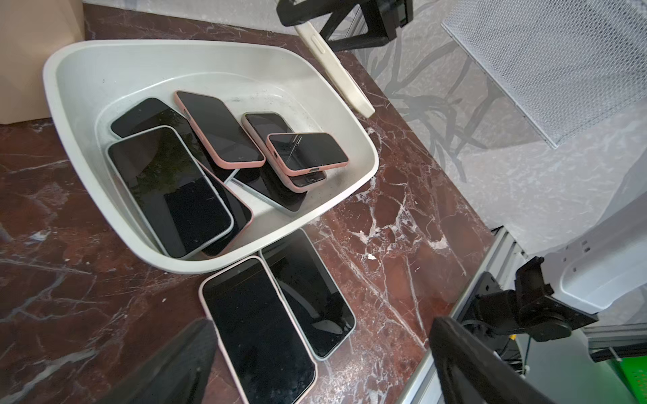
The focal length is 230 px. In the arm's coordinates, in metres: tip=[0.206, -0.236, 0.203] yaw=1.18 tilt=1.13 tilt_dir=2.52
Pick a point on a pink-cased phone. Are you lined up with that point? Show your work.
Pink-cased phone: at (225, 164)
Where the gripper would land if it went straight down: (242, 352)
Gap right in the image ≈ -0.062 m
Gap up in the image ≈ 0.184 m
Image right, in the arm's axes = (cos(yaw), sin(yaw)) = (cos(1.18), sin(1.18)) = (0.381, 0.925)
Image up, in the arm's axes = (-sin(yaw), cos(yaw)) = (-0.925, 0.381)
Move = gap right × image right + gap up × image up = -0.062 × (0.381, 0.925) + 0.184 × (-0.925, 0.381) = (-0.194, 0.013) m
Target = tip + move = (0.206, -0.236) + (-0.194, 0.013) = (0.012, -0.223) m
Length of the move = √((-0.194)² + 0.013²) = 0.194 m
Lined up (within 0.02 m)? 0.194 ≥ 0.02, so no
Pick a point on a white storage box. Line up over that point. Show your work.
White storage box: at (99, 76)
Where the gripper would land if it went straight down: (242, 352)
Gap right in the image ≈ -0.214 m
Gap up in the image ≈ 0.245 m
Image right, in the arm's axes = (cos(yaw), sin(yaw)) = (cos(1.18), sin(1.18)) = (0.381, 0.925)
Image up, in the arm's axes = (-sin(yaw), cos(yaw)) = (-0.925, 0.381)
Move = gap right × image right + gap up × image up = -0.214 × (0.381, 0.925) + 0.245 × (-0.925, 0.381) = (-0.308, -0.105) m
Target = tip + move = (0.206, -0.236) + (-0.308, -0.105) = (-0.102, -0.341) m
Length of the move = √((-0.308)² + (-0.105)²) = 0.325 m
Lined up already (within 0.02 m)? 0.325 ≥ 0.02, so no
